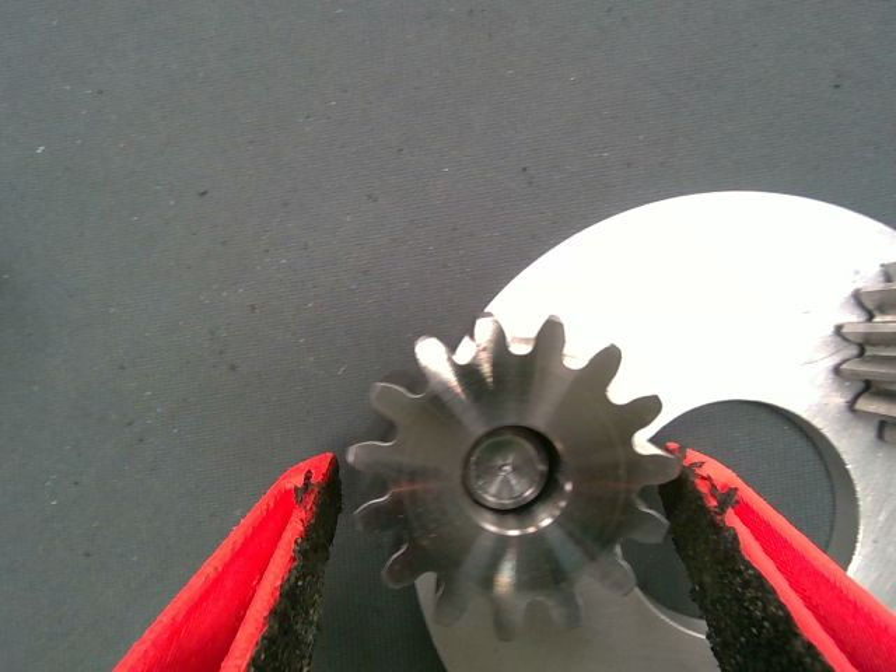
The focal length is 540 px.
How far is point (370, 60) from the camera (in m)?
0.119
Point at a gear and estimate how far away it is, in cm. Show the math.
Pixel: (514, 469)
Endpoints: (470, 341), (559, 623)
Size in the image = sqrt((559 - 470)^2 + (623 - 341)^2) = 296 px
Actual size: about 4.6 cm
Distance from the camera = focal length * actual size / size in the image = 540 * 4.6 / 296 = 8.4 cm
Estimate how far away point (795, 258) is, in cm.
11.1
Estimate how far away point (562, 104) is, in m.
0.118
